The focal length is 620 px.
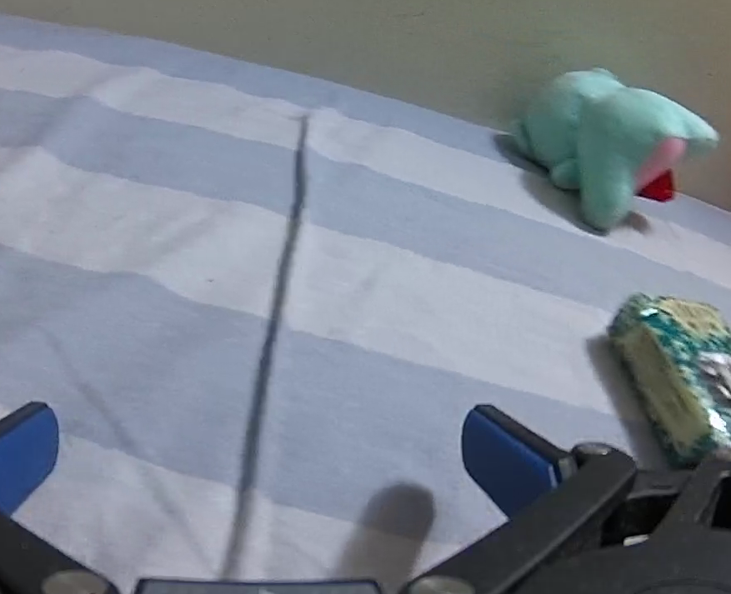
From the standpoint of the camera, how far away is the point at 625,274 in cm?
28.2

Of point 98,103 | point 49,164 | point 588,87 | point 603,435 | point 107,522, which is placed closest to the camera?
point 107,522

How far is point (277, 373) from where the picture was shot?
0.594 ft

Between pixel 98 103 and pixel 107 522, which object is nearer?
pixel 107 522

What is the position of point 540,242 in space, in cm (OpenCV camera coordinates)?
(8.2, -2.4, 28.2)

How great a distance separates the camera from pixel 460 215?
11.11 inches

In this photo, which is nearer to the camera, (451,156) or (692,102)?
(451,156)

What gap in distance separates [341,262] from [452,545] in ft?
0.376

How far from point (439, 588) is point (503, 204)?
0.256 metres

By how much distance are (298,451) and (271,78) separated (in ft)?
0.863

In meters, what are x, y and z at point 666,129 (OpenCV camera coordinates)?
(0.158, -0.082, 0.286)

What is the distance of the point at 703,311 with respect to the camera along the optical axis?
8.79 inches

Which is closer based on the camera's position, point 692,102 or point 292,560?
point 292,560

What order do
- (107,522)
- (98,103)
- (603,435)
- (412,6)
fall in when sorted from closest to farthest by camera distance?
(107,522), (603,435), (98,103), (412,6)

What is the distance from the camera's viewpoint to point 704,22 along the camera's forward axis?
1.100 feet

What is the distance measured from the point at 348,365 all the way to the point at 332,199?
95 millimetres

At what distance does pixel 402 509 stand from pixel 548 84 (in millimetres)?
280

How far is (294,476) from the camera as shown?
0.156m

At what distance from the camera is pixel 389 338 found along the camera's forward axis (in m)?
0.206

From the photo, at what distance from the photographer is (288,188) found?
10.28 inches

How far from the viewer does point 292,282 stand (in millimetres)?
214

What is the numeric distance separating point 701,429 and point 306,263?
149mm

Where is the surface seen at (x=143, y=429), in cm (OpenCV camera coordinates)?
(-5.7, 3.5, 15.3)
